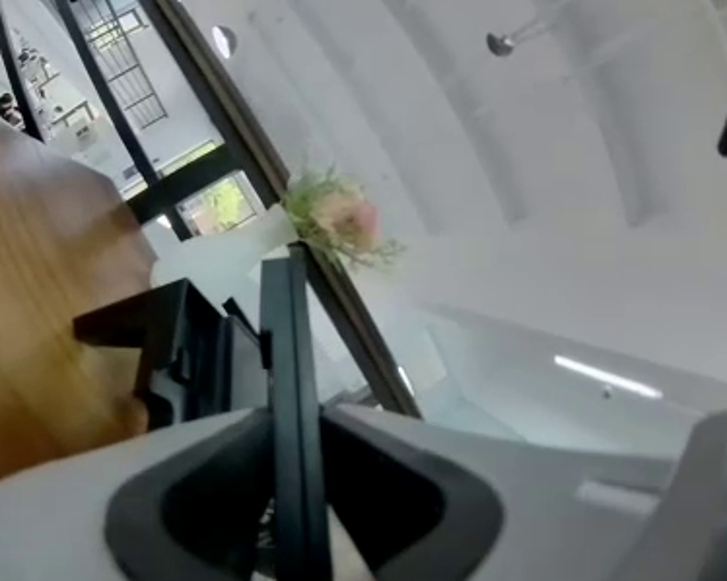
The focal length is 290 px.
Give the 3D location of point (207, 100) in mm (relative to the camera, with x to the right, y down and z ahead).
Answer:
(-299, -393, 468)

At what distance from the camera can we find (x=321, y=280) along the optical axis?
0.631 meters

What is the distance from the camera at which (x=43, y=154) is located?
0.172m

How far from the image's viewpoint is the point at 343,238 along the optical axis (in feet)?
1.299

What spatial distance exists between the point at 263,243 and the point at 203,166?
261mm

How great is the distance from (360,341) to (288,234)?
365mm

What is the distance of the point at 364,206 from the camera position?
397 mm

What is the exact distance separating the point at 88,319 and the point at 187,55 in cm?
62.0

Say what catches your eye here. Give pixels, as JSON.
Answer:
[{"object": "handset", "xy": [288, 410]}]

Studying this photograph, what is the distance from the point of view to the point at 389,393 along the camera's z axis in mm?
739

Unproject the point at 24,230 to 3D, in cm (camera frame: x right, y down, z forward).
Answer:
(-24.7, -4.2, 12.4)

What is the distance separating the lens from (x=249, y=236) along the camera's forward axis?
0.389 m

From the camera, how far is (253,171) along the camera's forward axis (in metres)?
0.531

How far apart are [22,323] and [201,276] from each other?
26.8cm

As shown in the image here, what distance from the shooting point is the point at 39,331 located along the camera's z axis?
0.114 meters
